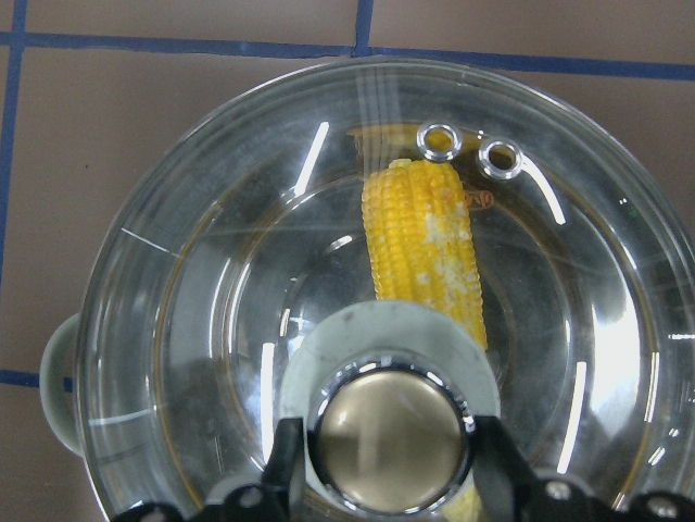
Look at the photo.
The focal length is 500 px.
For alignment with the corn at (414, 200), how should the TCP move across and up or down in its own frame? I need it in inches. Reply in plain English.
It's 0.7 inches to the right and 3.1 inches up.
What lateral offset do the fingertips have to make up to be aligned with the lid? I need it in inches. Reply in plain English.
Something like 1.2 inches to the right.
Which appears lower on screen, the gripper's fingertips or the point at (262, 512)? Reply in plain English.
In the photo, the point at (262, 512) appears lower than the gripper's fingertips.
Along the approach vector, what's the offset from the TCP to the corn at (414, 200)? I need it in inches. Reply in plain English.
About 3.1 inches, forward only.
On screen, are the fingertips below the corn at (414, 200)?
Yes.
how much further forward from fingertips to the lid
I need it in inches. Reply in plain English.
Approximately 3.2 inches.
